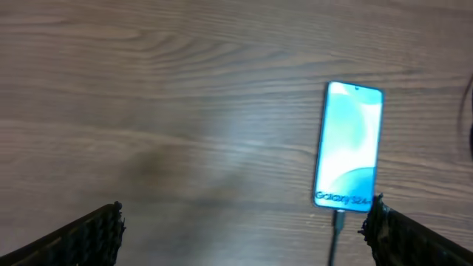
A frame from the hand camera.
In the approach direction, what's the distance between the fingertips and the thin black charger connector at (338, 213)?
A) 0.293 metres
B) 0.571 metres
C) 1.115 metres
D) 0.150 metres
D)
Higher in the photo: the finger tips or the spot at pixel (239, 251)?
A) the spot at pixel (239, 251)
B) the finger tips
B)
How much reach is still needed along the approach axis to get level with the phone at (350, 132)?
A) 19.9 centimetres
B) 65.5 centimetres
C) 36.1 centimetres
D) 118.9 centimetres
A)
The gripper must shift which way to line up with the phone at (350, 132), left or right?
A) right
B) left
A)
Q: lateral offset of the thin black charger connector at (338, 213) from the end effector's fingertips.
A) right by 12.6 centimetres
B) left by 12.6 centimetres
A)
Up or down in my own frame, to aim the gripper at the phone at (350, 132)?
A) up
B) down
B)
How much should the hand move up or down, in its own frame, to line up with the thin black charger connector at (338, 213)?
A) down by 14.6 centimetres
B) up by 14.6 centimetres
A)
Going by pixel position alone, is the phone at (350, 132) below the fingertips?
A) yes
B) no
B)
